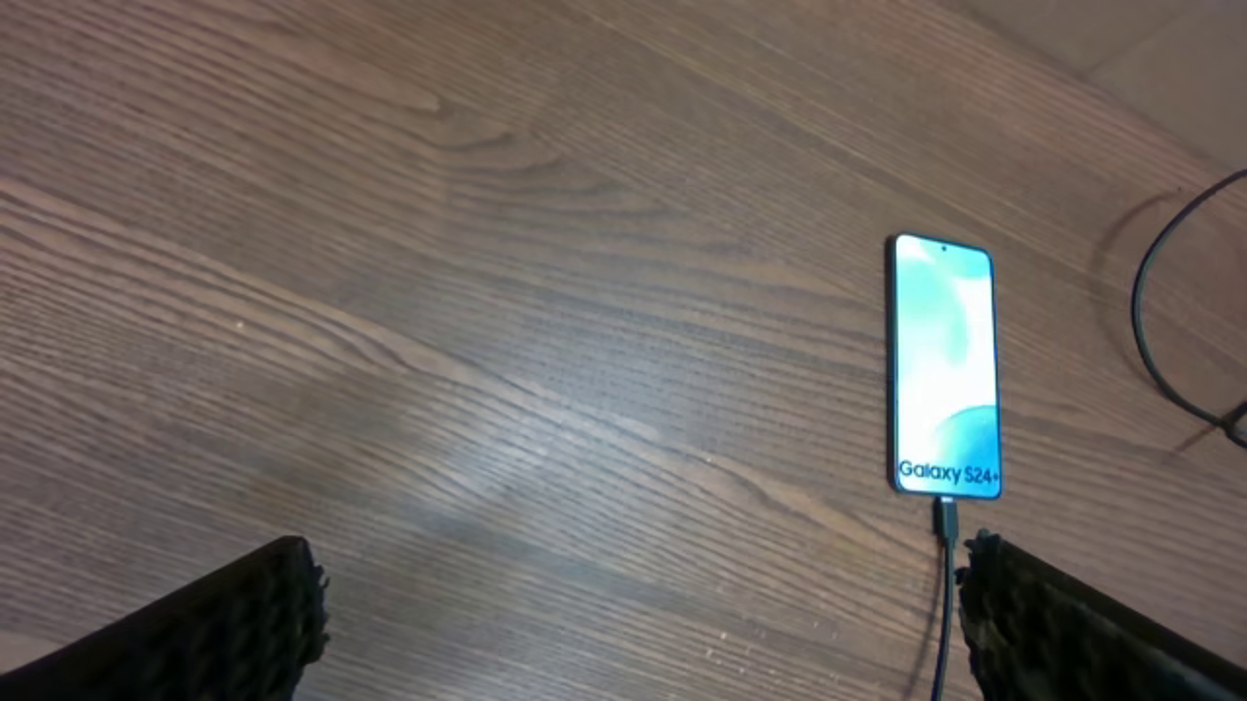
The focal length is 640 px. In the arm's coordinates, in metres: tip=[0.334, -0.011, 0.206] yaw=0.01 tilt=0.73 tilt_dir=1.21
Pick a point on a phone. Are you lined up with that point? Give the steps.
Phone: pixel (945, 464)
Spot straight below the gripper: (480, 515)
Gap right in the picture ≈ 0.261 m
Gap up in the picture ≈ 0.028 m
Picture right, in the arm's axes = (cos(yaw), sin(yaw)) = (cos(0.01), sin(0.01)) = (1.000, 0.010)
Picture up, in the arm's axes = (-sin(yaw), cos(yaw)) = (-0.010, 1.000)
Move = gap right × picture right + gap up × picture up = 0.261 × (1.000, 0.010) + 0.028 × (-0.010, 1.000) = (0.261, 0.031) m
Target = tip + move = (0.334, -0.011) + (0.261, 0.031) = (0.595, 0.020) m
Distance to move = √(0.261² + 0.031²) = 0.263 m
Lined up (within 0.02 m)? 0.263 ≥ 0.02, so no
